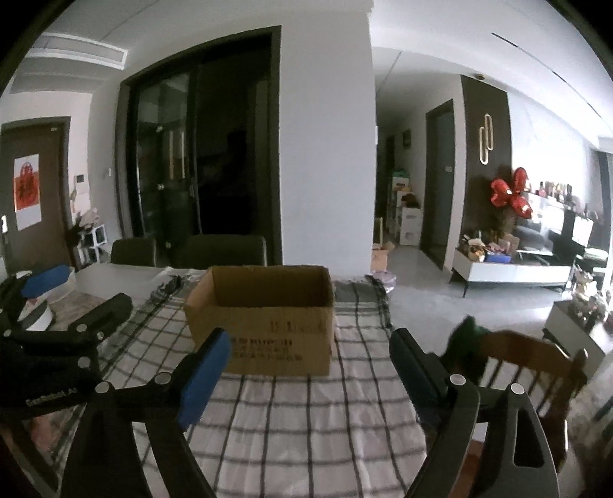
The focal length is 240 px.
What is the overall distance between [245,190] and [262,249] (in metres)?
0.966

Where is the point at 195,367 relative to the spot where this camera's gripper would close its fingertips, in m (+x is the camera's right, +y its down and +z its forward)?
(-0.048, 0.007, -0.046)

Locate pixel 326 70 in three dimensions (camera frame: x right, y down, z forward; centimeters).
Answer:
(10.2, -120.8, 110.8)

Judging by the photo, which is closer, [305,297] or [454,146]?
[305,297]

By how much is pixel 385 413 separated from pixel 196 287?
0.370 meters

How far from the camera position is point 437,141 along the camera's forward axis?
8.493 feet

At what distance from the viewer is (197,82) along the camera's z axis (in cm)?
127.0

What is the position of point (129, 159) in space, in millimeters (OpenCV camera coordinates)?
(-1614, -931, 1494)

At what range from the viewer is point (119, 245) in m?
0.900

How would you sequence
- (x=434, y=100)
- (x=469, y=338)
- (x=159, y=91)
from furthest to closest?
(x=434, y=100) > (x=159, y=91) > (x=469, y=338)

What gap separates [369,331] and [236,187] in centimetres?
149.0

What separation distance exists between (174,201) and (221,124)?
717mm

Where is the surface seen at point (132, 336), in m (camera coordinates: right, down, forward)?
(-0.434, 0.177, 0.437)

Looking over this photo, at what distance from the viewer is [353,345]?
17.91 inches

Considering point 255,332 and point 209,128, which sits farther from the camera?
point 209,128

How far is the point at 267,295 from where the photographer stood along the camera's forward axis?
0.470 meters

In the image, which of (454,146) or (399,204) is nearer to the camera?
(454,146)

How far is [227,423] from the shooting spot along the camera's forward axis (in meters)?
0.279

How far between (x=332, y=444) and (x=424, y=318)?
5.638ft

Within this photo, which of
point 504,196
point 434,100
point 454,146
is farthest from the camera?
point 434,100

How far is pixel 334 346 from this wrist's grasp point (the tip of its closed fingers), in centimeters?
35.3

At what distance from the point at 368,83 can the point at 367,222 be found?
3.031 feet

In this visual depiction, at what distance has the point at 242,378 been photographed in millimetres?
371

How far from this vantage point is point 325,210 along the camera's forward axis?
1.454 metres

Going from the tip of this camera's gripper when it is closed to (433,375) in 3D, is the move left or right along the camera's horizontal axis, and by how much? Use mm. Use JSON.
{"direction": "right", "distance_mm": 48}

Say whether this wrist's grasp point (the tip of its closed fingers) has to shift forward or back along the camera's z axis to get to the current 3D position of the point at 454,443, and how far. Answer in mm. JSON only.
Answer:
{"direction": "back", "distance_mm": 83}

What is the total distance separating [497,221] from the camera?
6.374 ft
